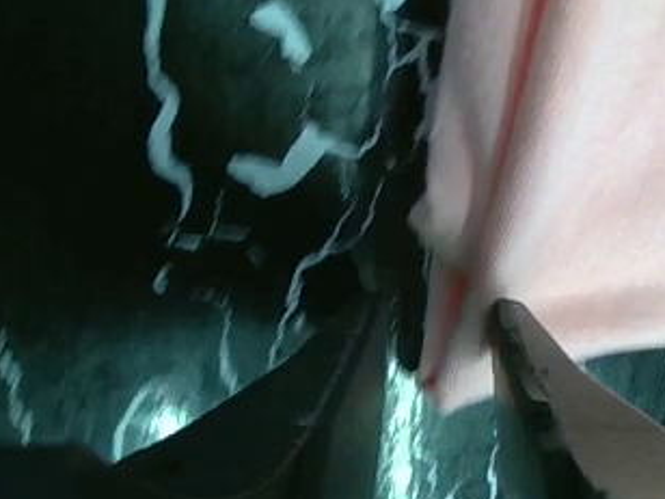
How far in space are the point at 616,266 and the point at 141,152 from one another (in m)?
0.09

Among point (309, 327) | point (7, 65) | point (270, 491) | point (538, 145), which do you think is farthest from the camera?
point (309, 327)

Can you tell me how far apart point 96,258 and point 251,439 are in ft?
0.17

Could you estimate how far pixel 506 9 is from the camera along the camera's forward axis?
0.12 meters

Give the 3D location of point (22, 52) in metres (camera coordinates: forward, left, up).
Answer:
(0.106, 0.037, 0.024)

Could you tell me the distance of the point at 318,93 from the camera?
4.99 inches

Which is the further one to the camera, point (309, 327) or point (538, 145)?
point (309, 327)

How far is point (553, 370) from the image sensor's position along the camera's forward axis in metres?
0.10

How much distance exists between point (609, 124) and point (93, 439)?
0.320 feet

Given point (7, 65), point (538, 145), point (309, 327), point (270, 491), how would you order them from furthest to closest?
point (309, 327) > point (538, 145) > point (7, 65) > point (270, 491)

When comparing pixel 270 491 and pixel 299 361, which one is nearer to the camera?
pixel 270 491

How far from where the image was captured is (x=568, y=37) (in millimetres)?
120

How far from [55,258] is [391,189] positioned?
0.05 m

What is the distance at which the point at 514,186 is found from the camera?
13.1cm

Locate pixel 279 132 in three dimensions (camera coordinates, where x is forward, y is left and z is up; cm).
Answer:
(12.7, 0.8, 1.7)

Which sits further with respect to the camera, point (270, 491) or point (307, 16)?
point (307, 16)

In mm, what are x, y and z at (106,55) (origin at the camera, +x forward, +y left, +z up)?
(110, 28, 25)

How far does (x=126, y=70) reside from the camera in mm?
112

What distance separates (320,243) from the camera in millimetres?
141

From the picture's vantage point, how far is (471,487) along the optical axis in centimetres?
19.7

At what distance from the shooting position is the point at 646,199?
0.15m

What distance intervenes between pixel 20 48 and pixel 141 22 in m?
0.01
